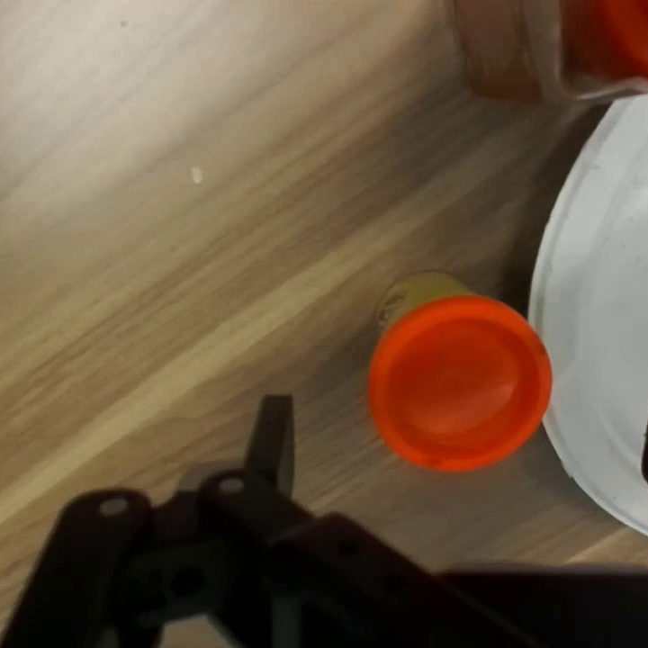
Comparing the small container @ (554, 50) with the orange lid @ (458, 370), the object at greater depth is the orange lid.
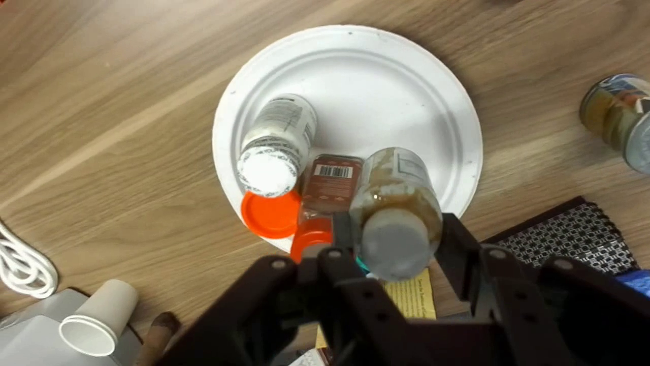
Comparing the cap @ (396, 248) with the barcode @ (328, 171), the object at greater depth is the barcode.
